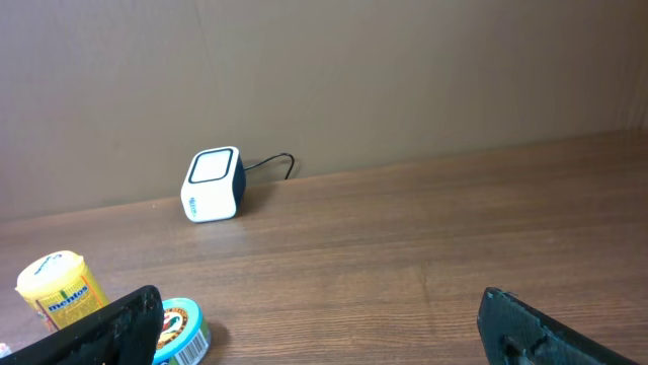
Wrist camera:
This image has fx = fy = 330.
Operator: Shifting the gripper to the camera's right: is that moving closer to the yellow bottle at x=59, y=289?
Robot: no
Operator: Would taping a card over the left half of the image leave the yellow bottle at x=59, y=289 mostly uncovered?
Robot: no
